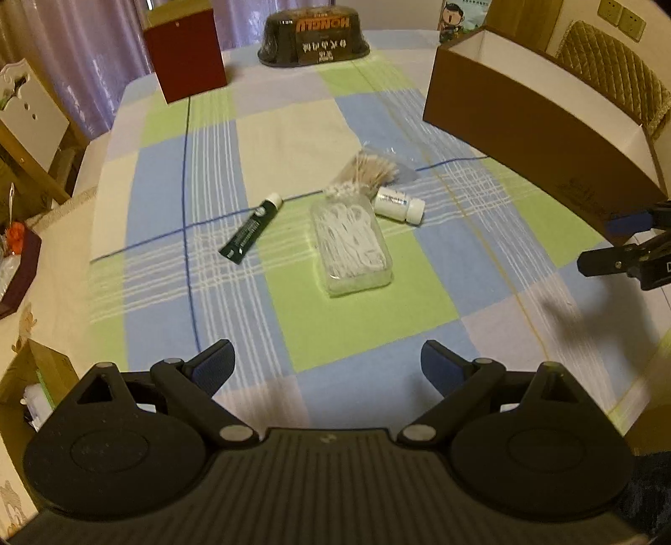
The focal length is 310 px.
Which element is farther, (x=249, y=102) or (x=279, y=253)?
(x=249, y=102)

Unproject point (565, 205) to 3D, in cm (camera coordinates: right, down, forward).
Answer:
(31.8, -8.3, 32.4)

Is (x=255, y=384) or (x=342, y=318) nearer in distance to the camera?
(x=255, y=384)

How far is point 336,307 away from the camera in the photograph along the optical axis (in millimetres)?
265

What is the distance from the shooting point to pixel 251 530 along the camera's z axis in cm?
3.5

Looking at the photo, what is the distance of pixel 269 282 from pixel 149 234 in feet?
0.51

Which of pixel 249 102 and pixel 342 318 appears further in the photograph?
pixel 249 102

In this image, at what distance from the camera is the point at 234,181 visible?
1.101 ft

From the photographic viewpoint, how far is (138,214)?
0.32 meters

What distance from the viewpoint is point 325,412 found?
8.77 inches

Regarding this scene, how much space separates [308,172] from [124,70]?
142.4 cm

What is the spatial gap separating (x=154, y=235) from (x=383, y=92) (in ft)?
1.26

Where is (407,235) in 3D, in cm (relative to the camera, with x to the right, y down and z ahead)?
(7.7, -3.2, 30.1)

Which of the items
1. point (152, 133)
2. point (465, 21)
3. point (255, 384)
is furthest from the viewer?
point (465, 21)

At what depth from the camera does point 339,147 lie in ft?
1.19

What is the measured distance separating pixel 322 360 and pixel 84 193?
89.6cm

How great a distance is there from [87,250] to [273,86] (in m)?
0.59

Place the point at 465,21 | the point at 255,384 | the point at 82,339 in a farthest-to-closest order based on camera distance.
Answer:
1. the point at 82,339
2. the point at 465,21
3. the point at 255,384

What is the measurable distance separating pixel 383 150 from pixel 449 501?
0.37 m

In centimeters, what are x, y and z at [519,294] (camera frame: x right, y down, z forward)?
(19.0, 2.7, 26.8)

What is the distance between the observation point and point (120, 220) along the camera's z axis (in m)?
0.31

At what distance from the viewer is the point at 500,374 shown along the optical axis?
83mm

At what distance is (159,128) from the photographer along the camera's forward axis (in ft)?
1.28
